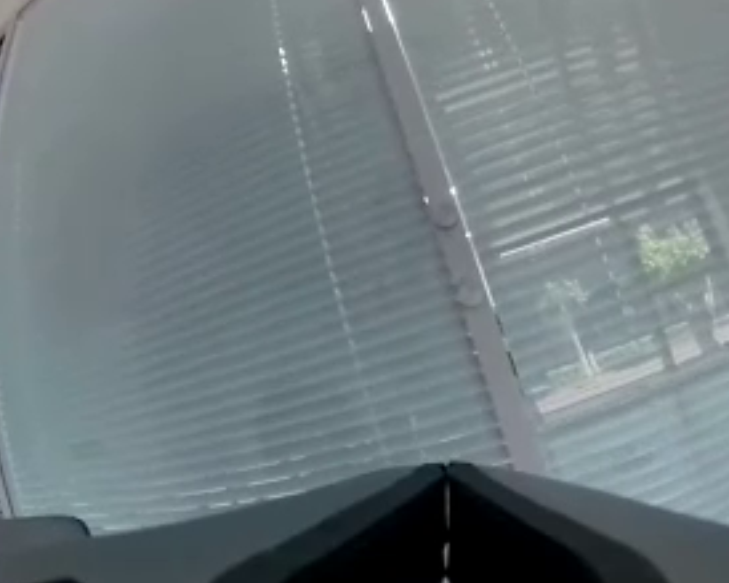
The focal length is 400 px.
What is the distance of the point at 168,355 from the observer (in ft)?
2.167

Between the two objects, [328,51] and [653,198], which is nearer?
[653,198]

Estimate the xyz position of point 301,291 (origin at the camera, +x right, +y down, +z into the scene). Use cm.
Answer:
(-9.1, 0.0, 59.0)

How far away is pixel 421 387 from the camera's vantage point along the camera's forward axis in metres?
0.521

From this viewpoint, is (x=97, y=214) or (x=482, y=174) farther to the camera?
(x=97, y=214)

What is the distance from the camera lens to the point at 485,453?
47.9cm

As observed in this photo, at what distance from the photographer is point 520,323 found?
18.96 inches

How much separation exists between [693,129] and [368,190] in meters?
0.479

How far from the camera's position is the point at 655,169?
43.5 centimetres

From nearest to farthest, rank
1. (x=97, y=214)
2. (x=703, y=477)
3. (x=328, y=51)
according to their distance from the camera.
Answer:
(x=703, y=477) < (x=328, y=51) < (x=97, y=214)

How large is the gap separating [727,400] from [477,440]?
336 mm

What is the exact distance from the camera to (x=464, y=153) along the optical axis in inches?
20.74

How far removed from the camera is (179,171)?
0.692m

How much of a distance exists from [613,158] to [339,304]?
0.431 metres

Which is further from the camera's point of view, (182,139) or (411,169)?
(182,139)

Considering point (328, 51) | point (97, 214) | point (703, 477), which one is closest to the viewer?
point (703, 477)

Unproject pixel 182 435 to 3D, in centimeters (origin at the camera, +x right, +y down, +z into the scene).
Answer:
(-30.4, 23.5, 63.8)

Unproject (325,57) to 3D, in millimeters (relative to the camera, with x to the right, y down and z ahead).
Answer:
(-75, -388, 618)

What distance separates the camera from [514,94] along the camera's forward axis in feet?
1.674

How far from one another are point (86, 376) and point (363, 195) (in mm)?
642

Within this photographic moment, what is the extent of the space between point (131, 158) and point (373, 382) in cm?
64.0

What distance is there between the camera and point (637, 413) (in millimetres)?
421

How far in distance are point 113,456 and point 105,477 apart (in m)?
0.058
